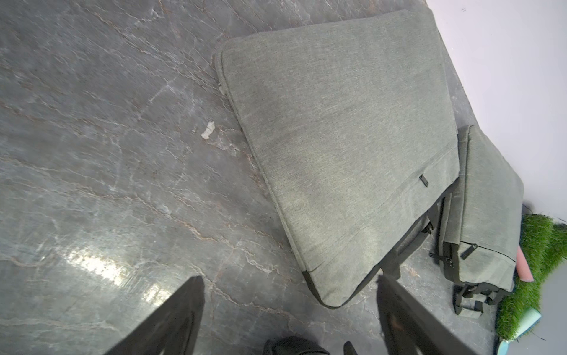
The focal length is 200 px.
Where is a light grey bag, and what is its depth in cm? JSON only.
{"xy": [481, 215], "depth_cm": 37.8}
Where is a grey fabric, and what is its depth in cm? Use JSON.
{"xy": [337, 94], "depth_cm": 22.8}
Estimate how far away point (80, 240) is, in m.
0.156
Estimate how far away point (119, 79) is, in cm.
16.8
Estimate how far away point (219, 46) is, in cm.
20.5
